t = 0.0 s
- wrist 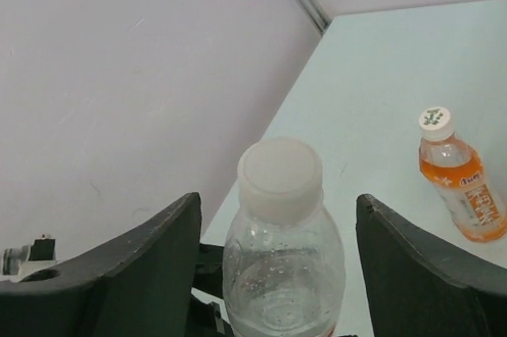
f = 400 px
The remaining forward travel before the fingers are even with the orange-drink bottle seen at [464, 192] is 0.145m.
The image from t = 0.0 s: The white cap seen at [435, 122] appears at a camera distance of 0.363m.
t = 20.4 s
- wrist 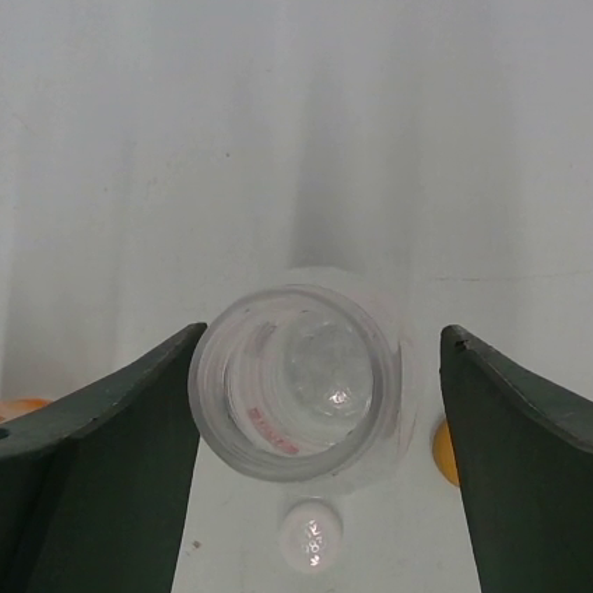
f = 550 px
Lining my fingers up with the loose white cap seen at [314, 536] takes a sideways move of 0.006m left.
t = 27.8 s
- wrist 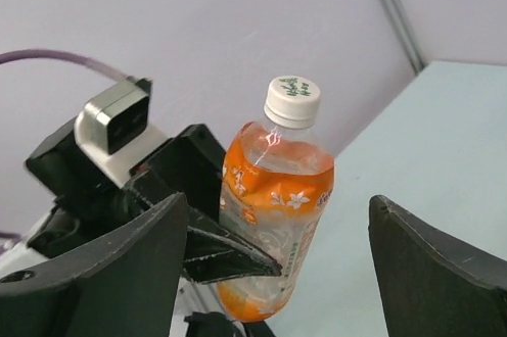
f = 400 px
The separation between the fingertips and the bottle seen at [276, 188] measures 0.080m.
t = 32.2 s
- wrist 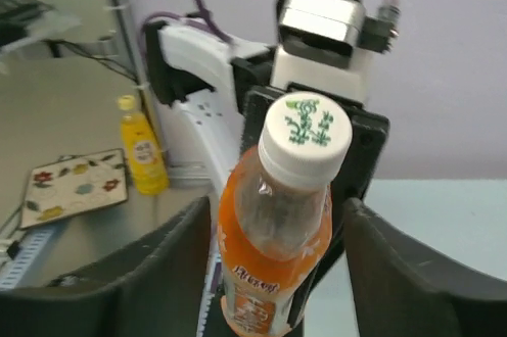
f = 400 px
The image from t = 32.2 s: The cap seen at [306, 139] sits 0.034m from the gripper's fingertips.
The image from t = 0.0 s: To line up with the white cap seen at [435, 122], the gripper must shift right.
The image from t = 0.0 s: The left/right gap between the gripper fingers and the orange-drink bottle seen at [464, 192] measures 0.186m right.
